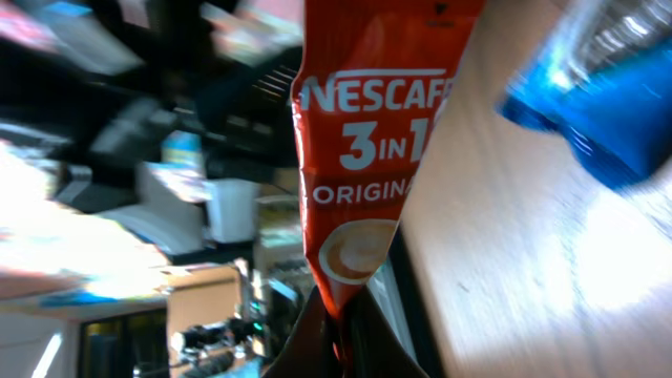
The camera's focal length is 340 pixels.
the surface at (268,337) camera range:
1271 mm
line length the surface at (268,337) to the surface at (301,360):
1343 mm
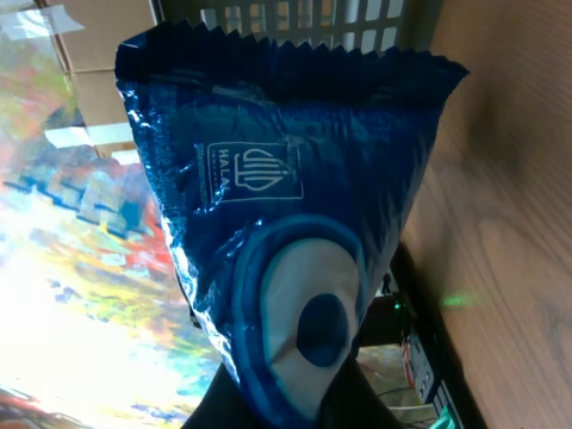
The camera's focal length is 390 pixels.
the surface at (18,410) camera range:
1703 mm
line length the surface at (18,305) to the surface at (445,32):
1490 mm
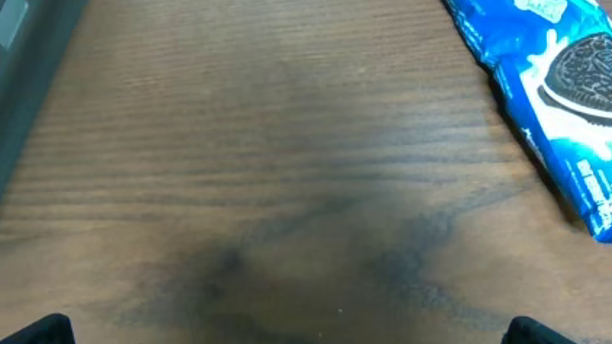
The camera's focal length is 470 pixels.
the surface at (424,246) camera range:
197 mm
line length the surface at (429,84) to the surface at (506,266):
90 mm
